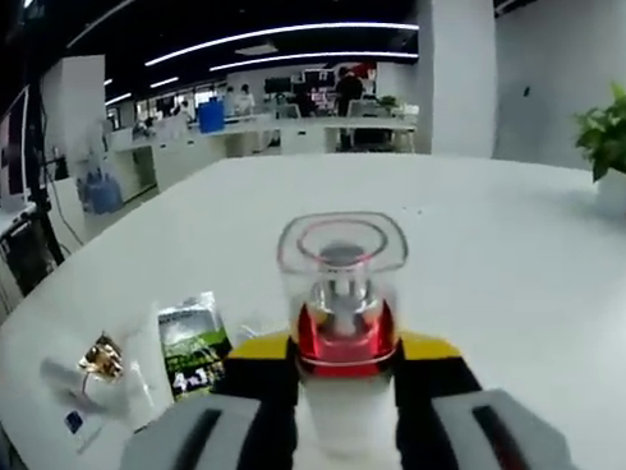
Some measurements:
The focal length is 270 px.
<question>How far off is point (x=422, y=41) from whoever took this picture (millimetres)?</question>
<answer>2089 millimetres</answer>
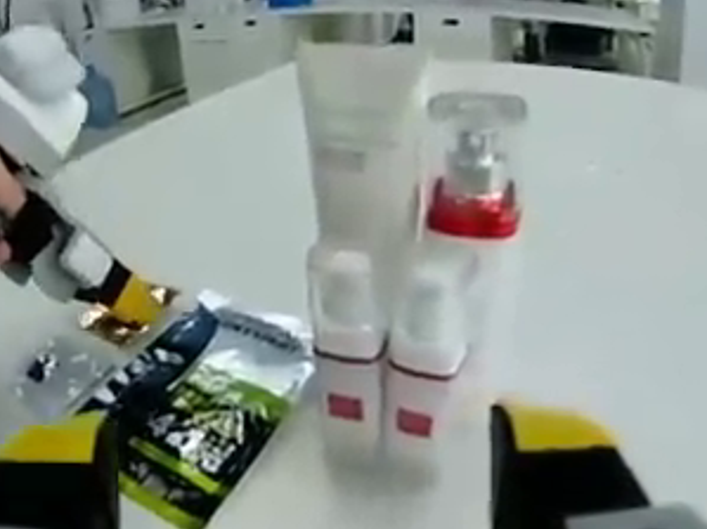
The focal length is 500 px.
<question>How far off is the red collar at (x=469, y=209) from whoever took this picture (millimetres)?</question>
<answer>185 millimetres</answer>
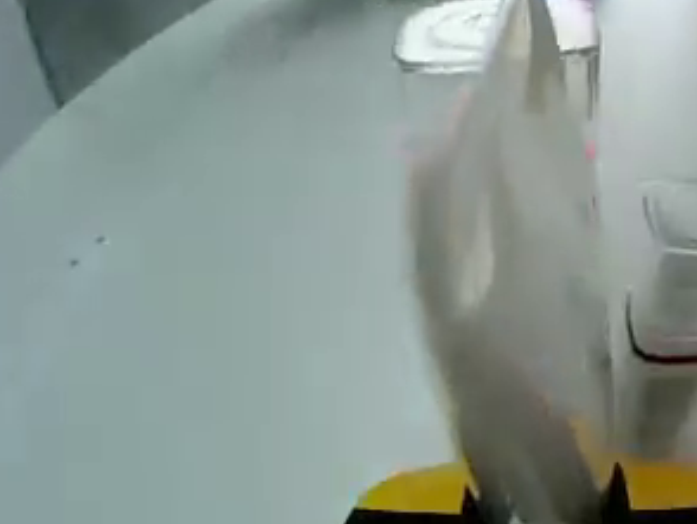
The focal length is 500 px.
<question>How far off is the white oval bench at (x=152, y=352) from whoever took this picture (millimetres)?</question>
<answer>298 millimetres</answer>
